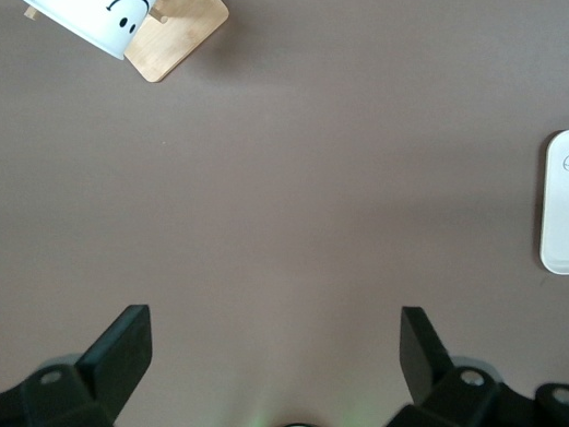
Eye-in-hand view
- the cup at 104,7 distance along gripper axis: 20 cm
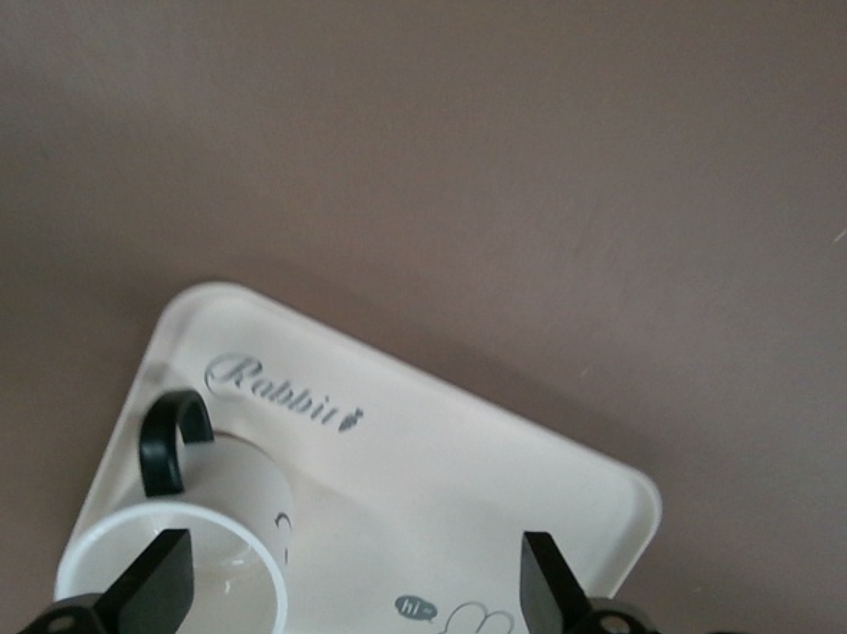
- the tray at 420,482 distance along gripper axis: 15 cm
